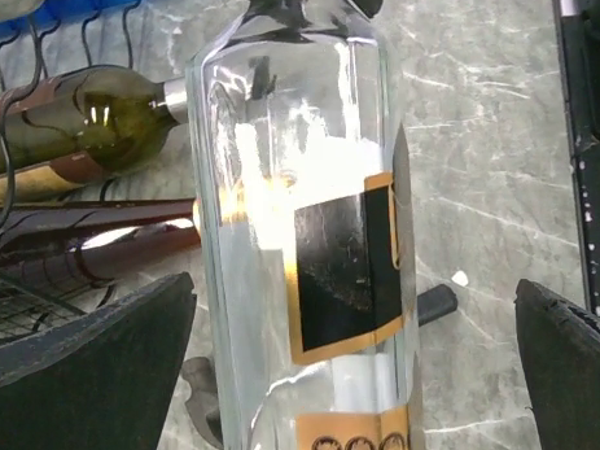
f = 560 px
<question>Would lifting the green bottle seen at (x=22, y=138) straight up in the picture leave it on the right side of the image?</question>
<answer>no</answer>
<question>If the dark red bottle seen at (x=93, y=234) were pushed directly toward the centre of the photo, which way would it move in the image, left or right?</question>
<answer>right</answer>
